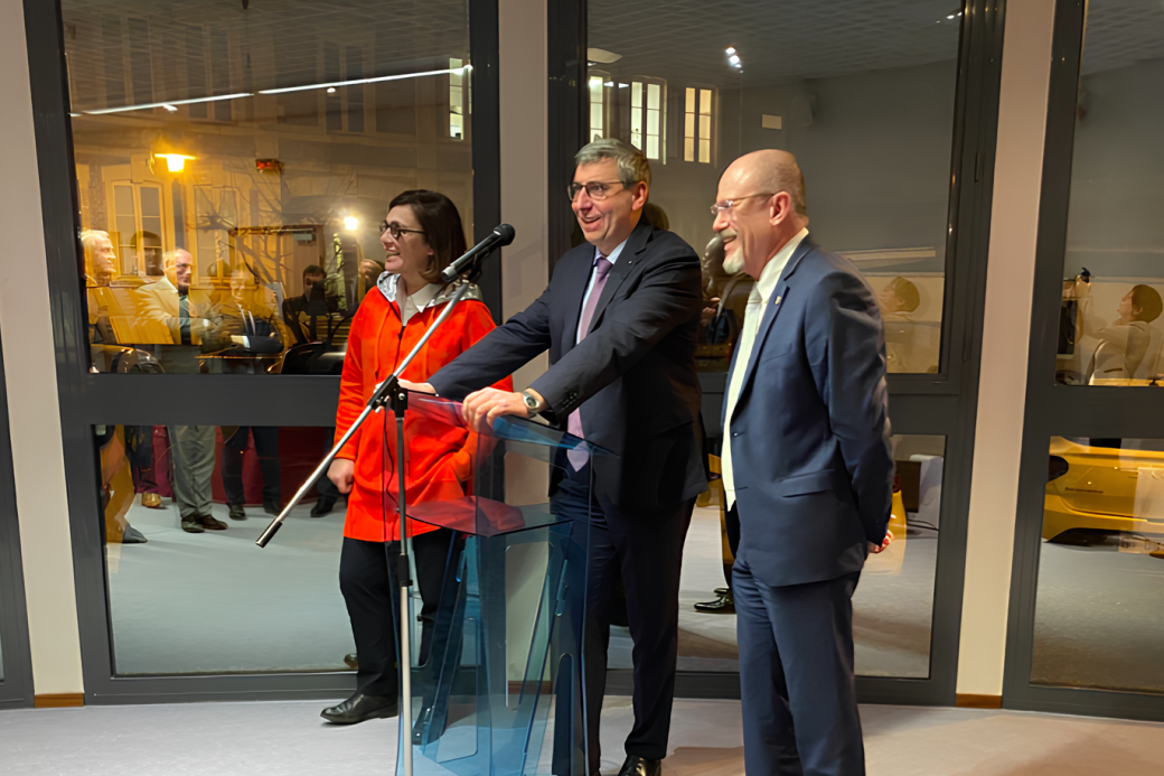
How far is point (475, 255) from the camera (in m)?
2.328
